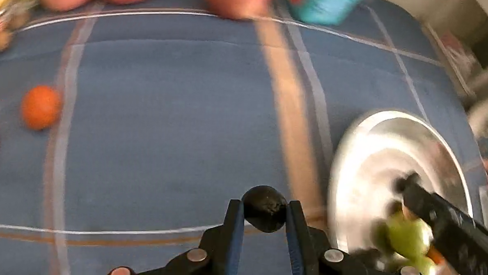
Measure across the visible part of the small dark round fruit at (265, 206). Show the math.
Physical size: about 2.2 cm
Edges: (251, 224), (278, 191)
Size in the image = sqrt((278 - 251)^2 + (224 - 191)^2) = 43 px
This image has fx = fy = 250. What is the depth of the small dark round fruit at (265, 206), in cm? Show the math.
Distance = focal length * physical size / size in the image = 250 * 2.2 / 43 = 12.8 cm
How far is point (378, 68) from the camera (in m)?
0.315
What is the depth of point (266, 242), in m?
0.183
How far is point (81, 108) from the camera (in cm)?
17.2
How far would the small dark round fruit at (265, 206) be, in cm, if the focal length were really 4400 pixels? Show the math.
Distance = focal length * physical size / size in the image = 4400 * 2.2 / 43 = 225.1 cm
